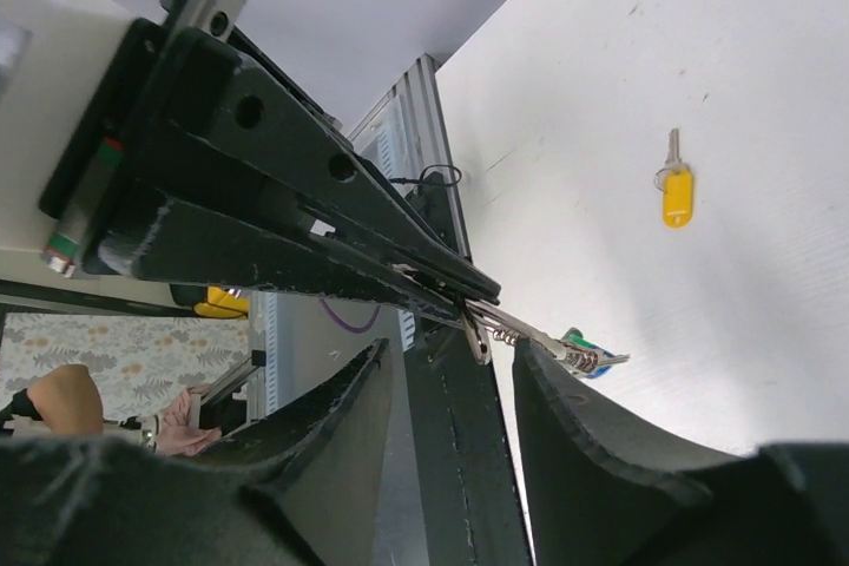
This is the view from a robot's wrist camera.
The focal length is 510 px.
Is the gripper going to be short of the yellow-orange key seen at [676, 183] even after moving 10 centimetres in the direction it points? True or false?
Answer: True
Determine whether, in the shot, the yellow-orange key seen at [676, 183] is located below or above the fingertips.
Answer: Above
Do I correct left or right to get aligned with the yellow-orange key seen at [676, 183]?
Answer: right
